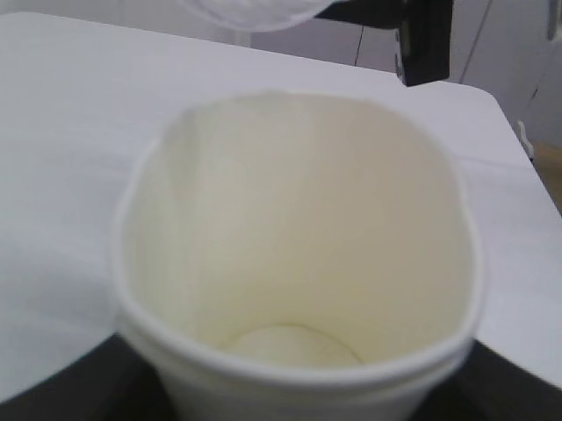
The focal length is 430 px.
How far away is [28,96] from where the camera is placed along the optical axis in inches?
13.63

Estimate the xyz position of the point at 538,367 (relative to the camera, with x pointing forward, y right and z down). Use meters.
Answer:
(0.191, 0.113, 0.076)

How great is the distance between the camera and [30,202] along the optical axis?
9.64 inches

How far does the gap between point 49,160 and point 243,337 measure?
19.1cm

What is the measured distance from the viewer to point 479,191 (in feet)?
0.993

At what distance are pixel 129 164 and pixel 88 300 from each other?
0.113 metres

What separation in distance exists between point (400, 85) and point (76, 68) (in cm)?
31.7

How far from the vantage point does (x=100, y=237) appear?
22.8cm

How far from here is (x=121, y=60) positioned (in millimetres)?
429

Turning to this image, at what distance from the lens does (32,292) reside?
195 mm

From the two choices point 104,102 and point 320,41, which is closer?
point 104,102

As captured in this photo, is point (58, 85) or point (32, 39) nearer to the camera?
point (58, 85)

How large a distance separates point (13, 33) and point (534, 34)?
1.240 meters

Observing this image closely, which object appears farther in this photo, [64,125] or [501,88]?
[501,88]

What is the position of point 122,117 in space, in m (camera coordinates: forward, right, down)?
(0.336, -0.123, -0.061)

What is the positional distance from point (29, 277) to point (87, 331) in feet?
0.146

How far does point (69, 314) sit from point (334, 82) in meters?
0.337

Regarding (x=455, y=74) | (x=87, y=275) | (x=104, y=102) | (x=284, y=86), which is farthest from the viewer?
(x=455, y=74)

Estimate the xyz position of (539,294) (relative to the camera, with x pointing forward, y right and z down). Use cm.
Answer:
(22.8, 13.5, 5.1)

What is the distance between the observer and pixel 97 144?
30.1 centimetres

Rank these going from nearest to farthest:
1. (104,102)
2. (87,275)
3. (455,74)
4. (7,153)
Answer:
(87,275), (7,153), (104,102), (455,74)

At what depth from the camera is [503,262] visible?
24.5 cm

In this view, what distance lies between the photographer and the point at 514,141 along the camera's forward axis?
37.4 centimetres
